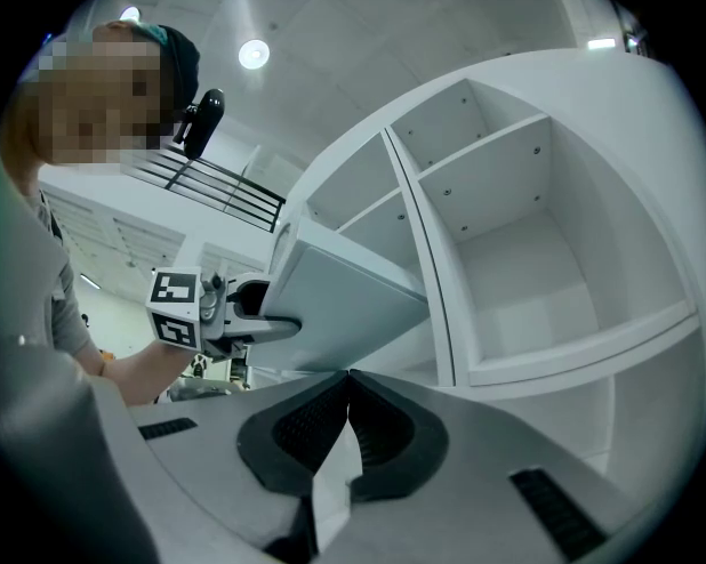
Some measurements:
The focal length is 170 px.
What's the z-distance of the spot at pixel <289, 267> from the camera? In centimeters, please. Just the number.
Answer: 16.8
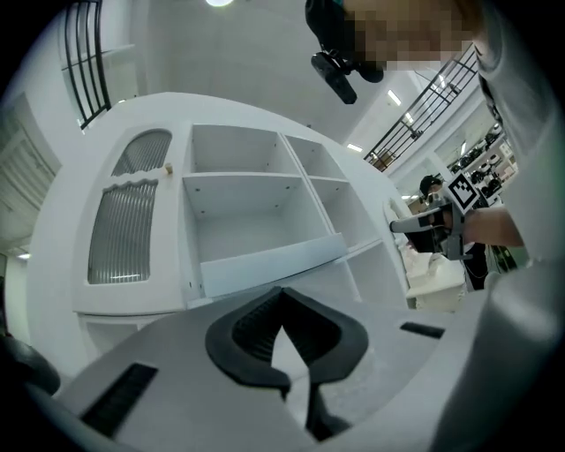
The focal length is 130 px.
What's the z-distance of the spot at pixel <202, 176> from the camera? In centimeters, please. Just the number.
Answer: 32.3
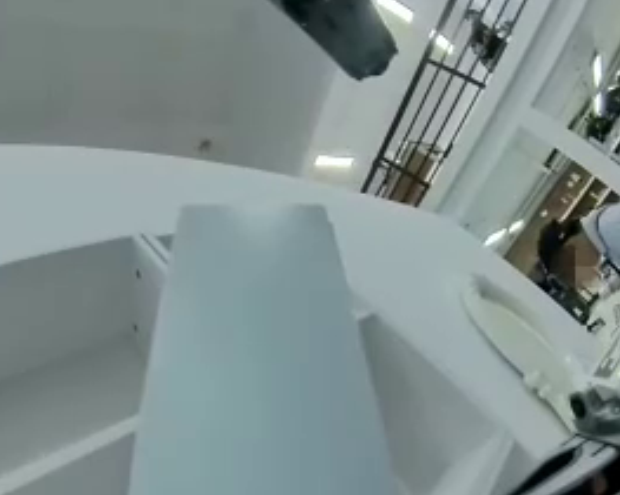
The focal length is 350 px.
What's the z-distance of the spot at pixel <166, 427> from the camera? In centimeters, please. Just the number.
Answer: 8.2
